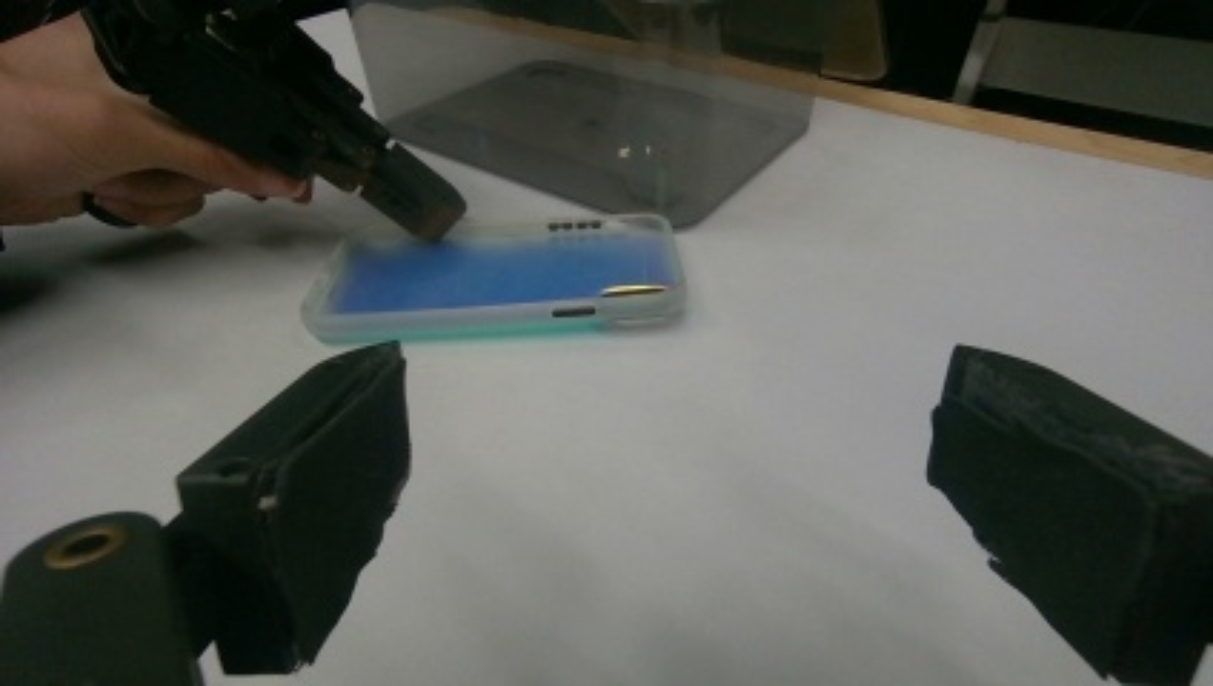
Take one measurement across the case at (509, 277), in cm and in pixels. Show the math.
Physical size: about 15.8 cm
Endpoints: (309, 289), (683, 267)
Size in pixels = sqrt((683 - 309)^2 + (289 - 267)^2) = 375 px
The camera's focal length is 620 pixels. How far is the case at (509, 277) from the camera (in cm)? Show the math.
Depth = focal length * physical size / size in pixels = 620 * 15.8 / 375 = 26.1 cm
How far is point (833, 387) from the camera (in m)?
0.216
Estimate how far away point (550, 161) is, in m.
0.307
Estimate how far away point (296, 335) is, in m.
0.243
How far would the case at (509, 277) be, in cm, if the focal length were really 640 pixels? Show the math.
Depth = focal length * physical size / size in pixels = 640 * 15.8 / 375 = 27.0 cm
